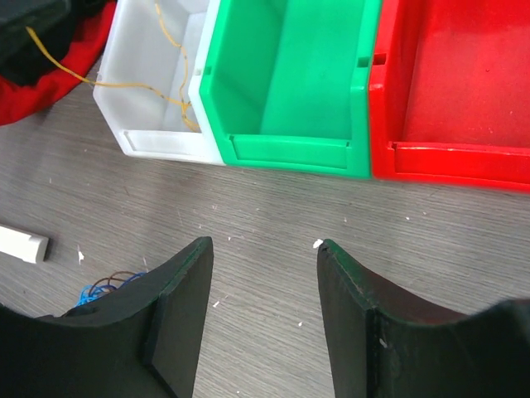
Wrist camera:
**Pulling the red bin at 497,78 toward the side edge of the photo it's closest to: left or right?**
right

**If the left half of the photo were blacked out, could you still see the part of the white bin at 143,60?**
no

